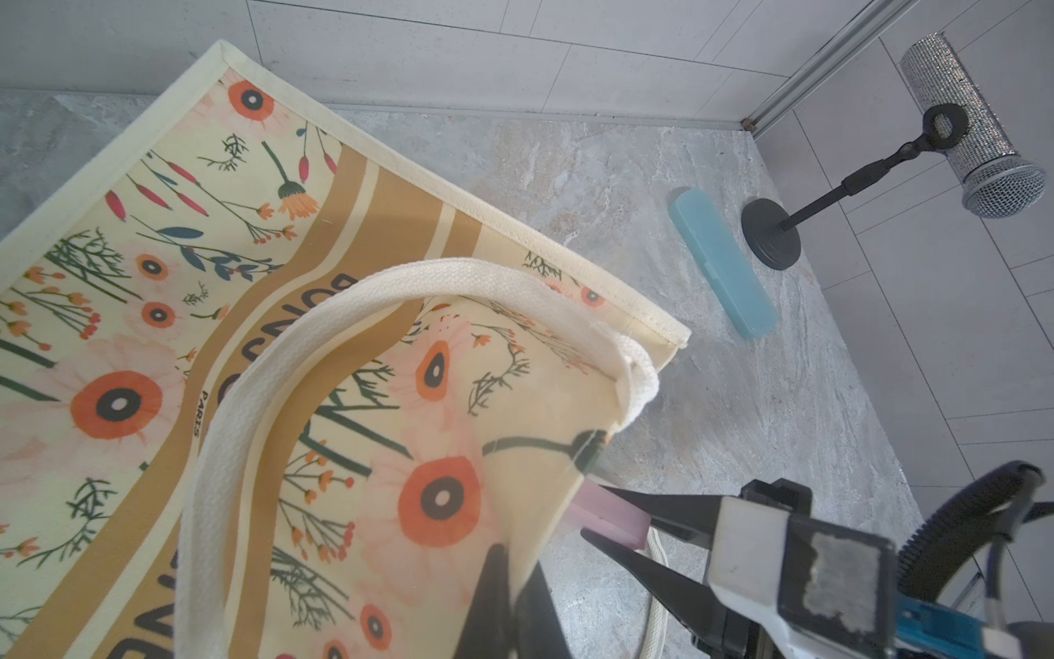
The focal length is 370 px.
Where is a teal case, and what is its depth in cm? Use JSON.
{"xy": [697, 218], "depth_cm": 52.9}
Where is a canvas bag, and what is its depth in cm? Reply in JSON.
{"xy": [159, 275], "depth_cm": 26.3}
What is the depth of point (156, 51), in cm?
30.3
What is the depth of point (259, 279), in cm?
27.9
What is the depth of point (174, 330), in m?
0.261
